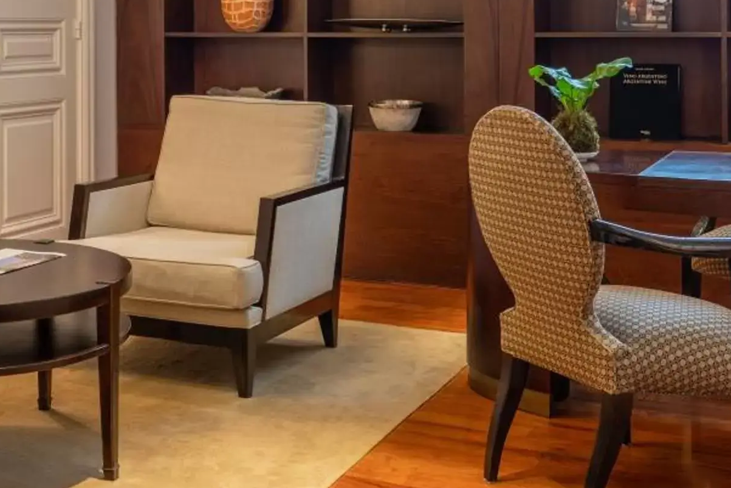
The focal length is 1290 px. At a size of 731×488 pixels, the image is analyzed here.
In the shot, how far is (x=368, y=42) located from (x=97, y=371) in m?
2.85

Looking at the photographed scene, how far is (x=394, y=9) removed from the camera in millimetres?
6199

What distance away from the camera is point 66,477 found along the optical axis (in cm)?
324

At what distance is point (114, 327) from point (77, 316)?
0.39 m

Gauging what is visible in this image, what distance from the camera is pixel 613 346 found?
119 inches

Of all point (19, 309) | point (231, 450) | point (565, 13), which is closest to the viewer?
point (19, 309)

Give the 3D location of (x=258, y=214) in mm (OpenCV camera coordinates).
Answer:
(-345, -93, 4175)

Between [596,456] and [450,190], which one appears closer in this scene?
[596,456]

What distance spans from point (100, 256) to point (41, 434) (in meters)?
0.53

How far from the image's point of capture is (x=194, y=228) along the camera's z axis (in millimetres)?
4570

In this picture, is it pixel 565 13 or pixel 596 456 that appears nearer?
pixel 596 456

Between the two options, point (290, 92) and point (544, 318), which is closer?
point (544, 318)

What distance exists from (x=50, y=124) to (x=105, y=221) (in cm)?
169

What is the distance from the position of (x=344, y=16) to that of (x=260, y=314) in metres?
2.64

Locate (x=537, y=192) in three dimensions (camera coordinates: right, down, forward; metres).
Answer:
(0.39, -0.12, 3.06)

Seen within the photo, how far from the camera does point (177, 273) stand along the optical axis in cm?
399

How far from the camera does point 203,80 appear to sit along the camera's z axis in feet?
21.5

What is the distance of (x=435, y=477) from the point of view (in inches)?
133

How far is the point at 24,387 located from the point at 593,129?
1907mm

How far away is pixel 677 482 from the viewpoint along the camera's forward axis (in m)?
3.43

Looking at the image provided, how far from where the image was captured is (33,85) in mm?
5787

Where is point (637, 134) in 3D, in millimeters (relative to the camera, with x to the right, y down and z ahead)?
(1132, -473, 5688)

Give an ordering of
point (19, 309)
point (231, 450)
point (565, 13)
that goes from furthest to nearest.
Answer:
1. point (565, 13)
2. point (231, 450)
3. point (19, 309)
